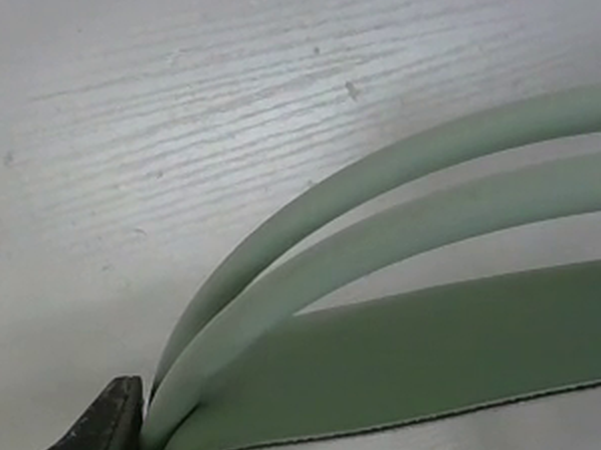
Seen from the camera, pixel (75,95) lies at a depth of 28 centimetres.
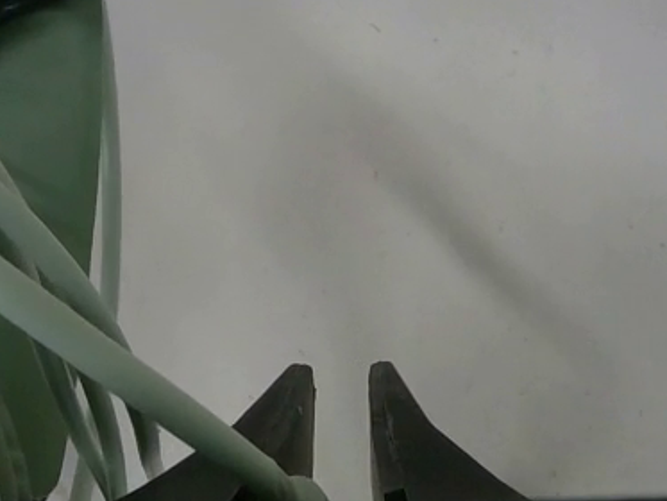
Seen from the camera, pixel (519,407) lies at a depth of 28 centimetres.
